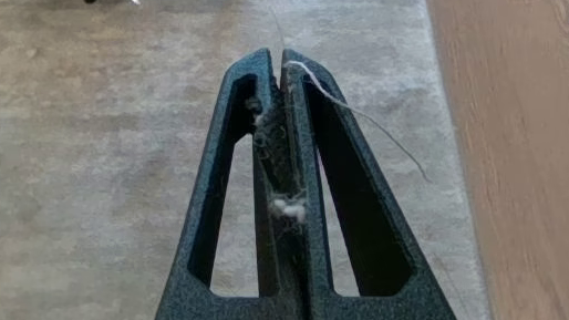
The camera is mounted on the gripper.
<question>At what distance from the camera does the spot at pixel [21, 35] appear?</question>
<answer>1.49 m</answer>
<question>i need the depth for the spot at pixel [426, 175]</question>
<answer>1.35 m</answer>
<question>How far does the camera sit from the spot at pixel [547, 101]?</question>
<answer>1.46 m</answer>
<question>Next: the spot at pixel [435, 186] or the spot at pixel [55, 2], which is closer to the camera?</question>
<answer>the spot at pixel [435, 186]</answer>
<question>Roughly how far is the spot at pixel [55, 2] from the spot at pixel [226, 48] in the actual scene?</question>
<answer>0.43 m</answer>
